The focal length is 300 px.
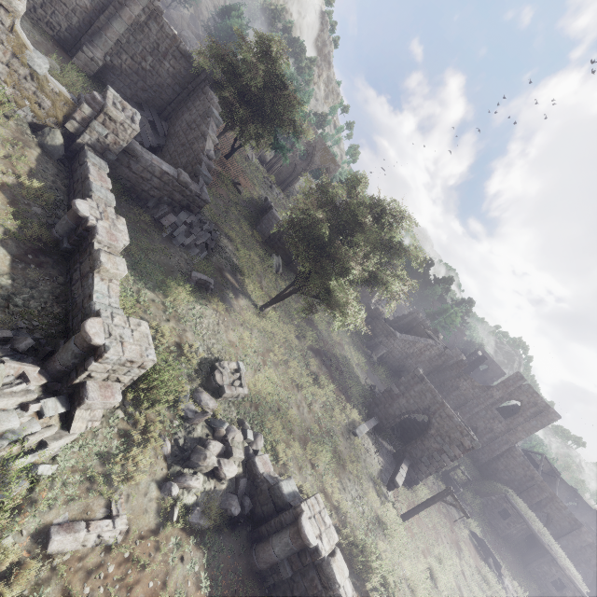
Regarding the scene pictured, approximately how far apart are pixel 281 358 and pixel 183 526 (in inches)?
393

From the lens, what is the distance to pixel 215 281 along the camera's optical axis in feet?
51.3

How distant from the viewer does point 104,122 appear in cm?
1148

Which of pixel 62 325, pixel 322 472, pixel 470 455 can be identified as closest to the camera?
pixel 62 325

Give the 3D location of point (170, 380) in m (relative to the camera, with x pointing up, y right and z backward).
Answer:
(-2.57, -4.04, -9.39)

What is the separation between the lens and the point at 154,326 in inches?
416

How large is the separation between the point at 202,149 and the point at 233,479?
53.4 feet

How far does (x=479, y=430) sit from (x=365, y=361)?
17788 mm

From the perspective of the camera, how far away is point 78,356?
260 inches

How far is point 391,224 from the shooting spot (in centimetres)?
1492

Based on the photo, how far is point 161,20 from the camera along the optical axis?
55.9 feet

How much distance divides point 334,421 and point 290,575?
9.00 metres

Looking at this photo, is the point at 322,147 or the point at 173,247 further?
the point at 322,147

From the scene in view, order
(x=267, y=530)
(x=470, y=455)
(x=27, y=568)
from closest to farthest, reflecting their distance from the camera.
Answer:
(x=27, y=568)
(x=267, y=530)
(x=470, y=455)

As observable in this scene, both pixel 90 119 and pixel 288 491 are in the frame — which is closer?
pixel 288 491

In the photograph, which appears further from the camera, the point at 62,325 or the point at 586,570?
the point at 586,570

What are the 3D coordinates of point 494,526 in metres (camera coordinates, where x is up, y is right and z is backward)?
(-20.81, 17.92, -27.23)

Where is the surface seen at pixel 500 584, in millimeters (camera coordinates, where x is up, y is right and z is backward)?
(-19890, 14049, -20766)

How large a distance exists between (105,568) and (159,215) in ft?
43.6

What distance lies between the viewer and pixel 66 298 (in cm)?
843

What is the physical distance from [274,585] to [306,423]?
6959 millimetres

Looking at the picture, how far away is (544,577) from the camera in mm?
25219

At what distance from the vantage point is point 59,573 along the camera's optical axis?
5238mm
